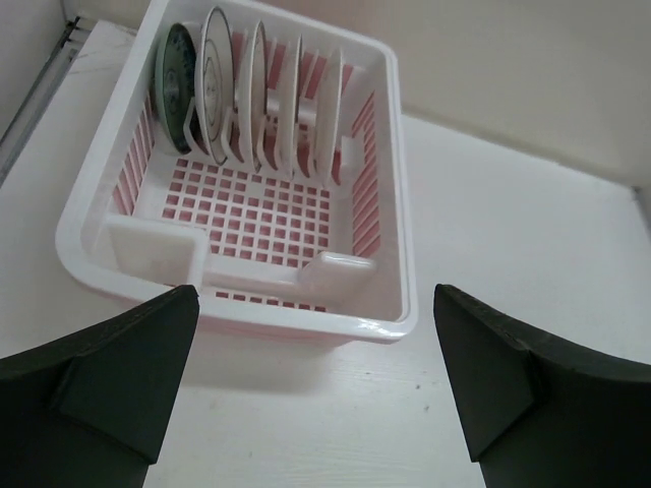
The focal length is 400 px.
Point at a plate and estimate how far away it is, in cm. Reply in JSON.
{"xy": [175, 53], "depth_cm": 44.5}
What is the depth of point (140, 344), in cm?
10.7
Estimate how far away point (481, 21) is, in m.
0.592
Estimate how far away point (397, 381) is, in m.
0.496
